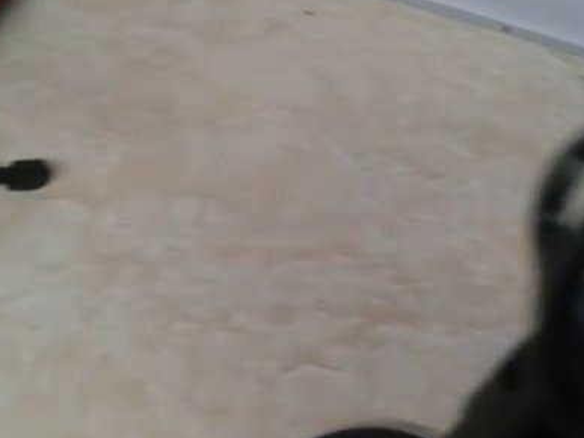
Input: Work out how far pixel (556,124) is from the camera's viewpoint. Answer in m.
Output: about 0.439 metres
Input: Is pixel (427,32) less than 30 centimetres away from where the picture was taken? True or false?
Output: false
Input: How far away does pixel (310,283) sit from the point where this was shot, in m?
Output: about 0.358 metres
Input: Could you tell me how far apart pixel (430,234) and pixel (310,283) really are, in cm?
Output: about 6.9 centimetres
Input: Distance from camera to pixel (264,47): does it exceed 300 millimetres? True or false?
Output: true
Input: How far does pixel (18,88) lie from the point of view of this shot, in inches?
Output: about 16.3 inches
